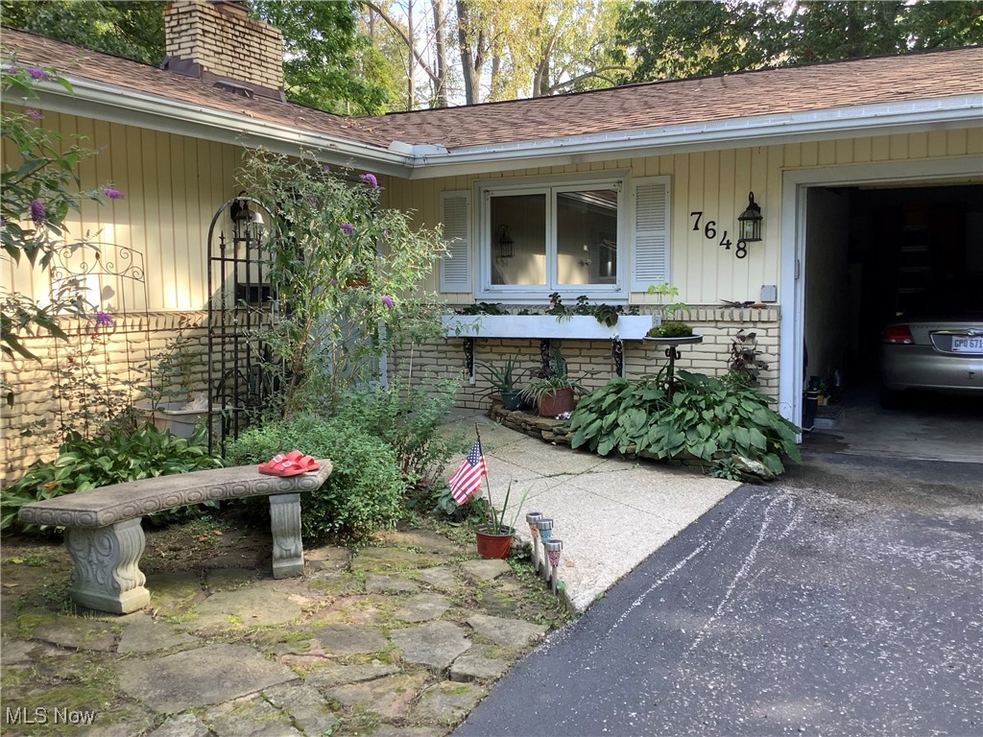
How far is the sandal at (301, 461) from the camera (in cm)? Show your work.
Edge pixels: (283, 470), (319, 462)
True size ≈ 17.1 cm
Size in the image = √((319 - 283)² + (470 - 462)²) = 37 px
Focal length ≈ 880 px
Depth = focal length × true size / size in the image = 880 × 17.1 / 37 = 406.7 cm
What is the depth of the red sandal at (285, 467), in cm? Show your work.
Edge pixels: (258, 467), (306, 467)
True size ≈ 23.3 cm
Size in the image = 306 - 258 = 48 px
Depth = focal length × true size / size in the image = 880 × 23.3 / 48 = 427.2 cm
